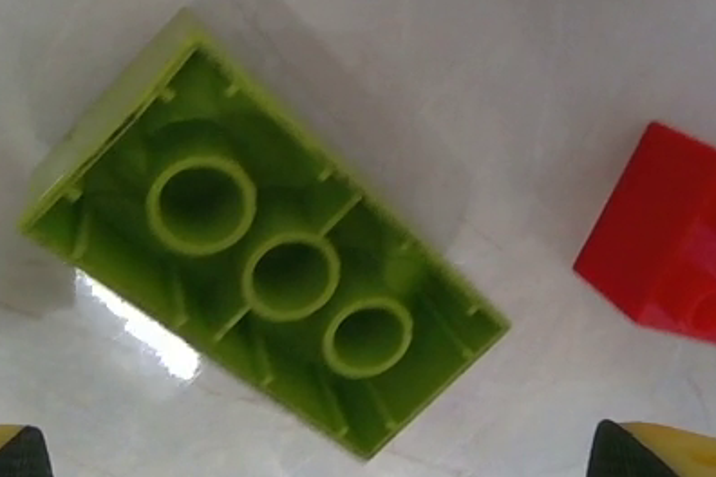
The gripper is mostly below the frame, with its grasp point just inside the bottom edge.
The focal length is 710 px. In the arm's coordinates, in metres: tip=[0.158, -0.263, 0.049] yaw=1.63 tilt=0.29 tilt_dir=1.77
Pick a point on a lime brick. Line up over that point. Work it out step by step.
Lime brick: pixel (266, 280)
Where the gripper would land: (295, 403)
Offset right in the image ~ -0.002 m
Offset up in the image ~ 0.018 m
Image right, in the arm's axes = (cos(yaw), sin(yaw)) = (cos(1.63), sin(1.63)) = (-0.059, 0.998)
Image up, in the arm's axes = (-sin(yaw), cos(yaw)) = (-0.998, -0.059)
Move = offset right * image right + offset up * image up = -0.002 * (-0.059, 0.998) + 0.018 * (-0.998, -0.059) = (-0.018, -0.003) m
New position = tip + move = (0.158, -0.263) + (-0.018, -0.003) = (0.140, -0.266) m
Length of the move = sqrt((-0.018)**2 + (-0.003)**2) = 0.018 m
Already lined up (within 0.02 m)? 0.018 < 0.02, so yes
